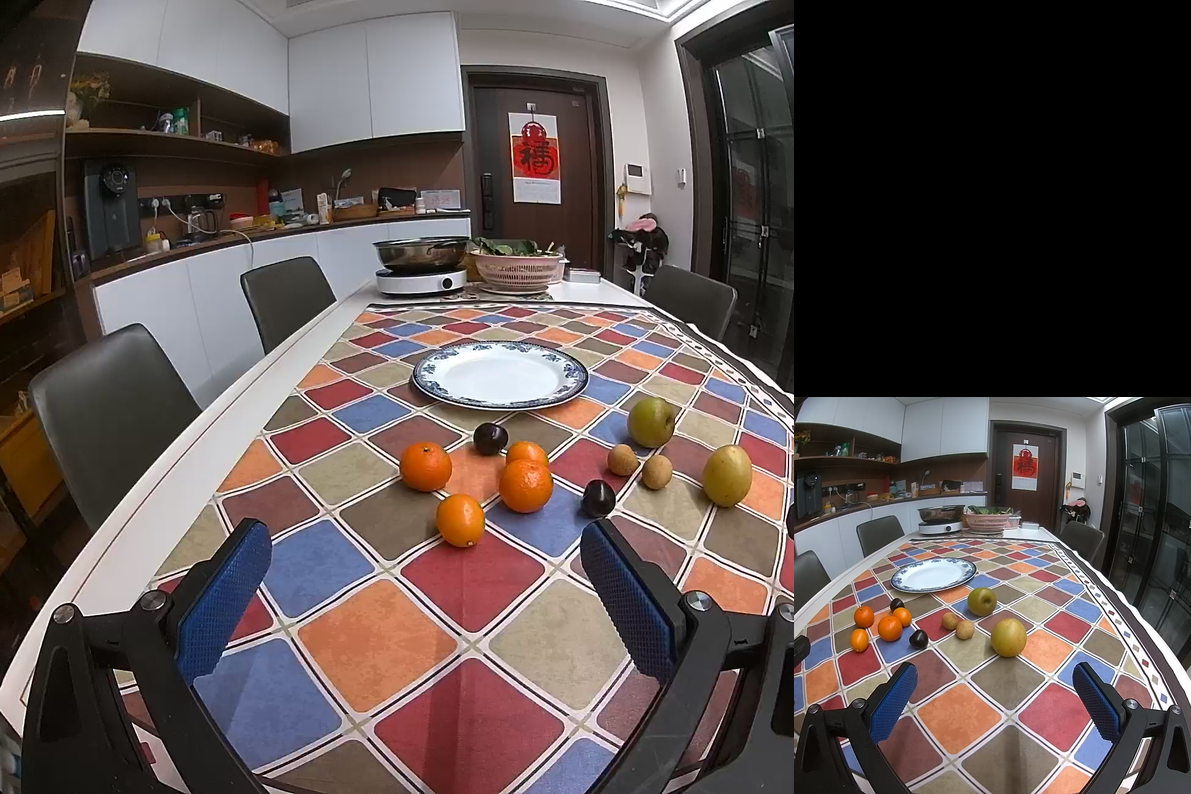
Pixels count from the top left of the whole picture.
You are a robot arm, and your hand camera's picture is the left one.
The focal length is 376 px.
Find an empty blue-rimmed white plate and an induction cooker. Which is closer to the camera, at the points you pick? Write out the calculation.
Empty blue-rimmed white plate: at (500, 402), depth ≈ 40.4 cm
Induction cooker: at (421, 265), depth ≈ 90.1 cm
Depths: 40.4 < 90.1
Answer: empty blue-rimmed white plate
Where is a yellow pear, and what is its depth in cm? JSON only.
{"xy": [727, 475], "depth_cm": 21.9}
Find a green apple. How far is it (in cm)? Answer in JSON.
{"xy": [650, 421], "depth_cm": 29.5}
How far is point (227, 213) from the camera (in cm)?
162.1
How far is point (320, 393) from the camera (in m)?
0.460
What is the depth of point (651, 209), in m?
1.876
